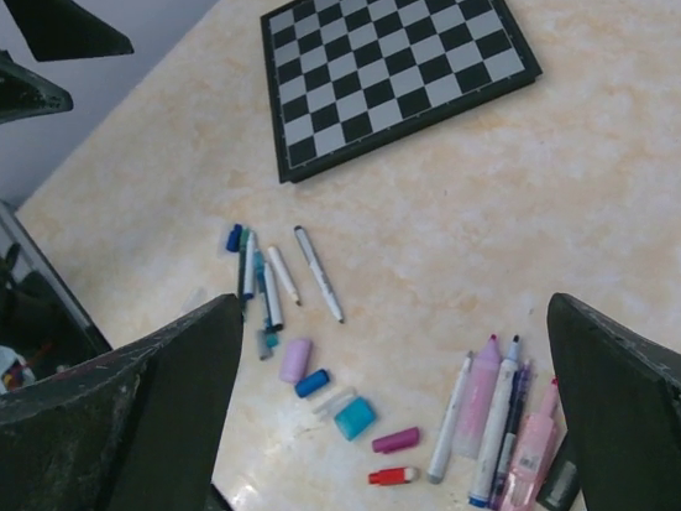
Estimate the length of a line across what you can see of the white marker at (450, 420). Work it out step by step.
True span ≈ 11.0 cm
Edges: (433, 483), (471, 352)
Span in the image = √((471 − 433)² + (483 − 352)²) = 136 px
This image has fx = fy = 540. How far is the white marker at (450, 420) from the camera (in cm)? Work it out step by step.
Depth = focal length × true span ÷ span in the image = 540 × 11.0 ÷ 136 = 43.7 cm
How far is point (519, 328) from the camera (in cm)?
47.1
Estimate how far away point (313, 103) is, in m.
0.659
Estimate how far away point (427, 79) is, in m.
0.615
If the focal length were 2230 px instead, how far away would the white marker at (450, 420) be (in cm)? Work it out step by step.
Depth = focal length × true span ÷ span in the image = 2230 × 11.0 ÷ 136 = 180.4 cm
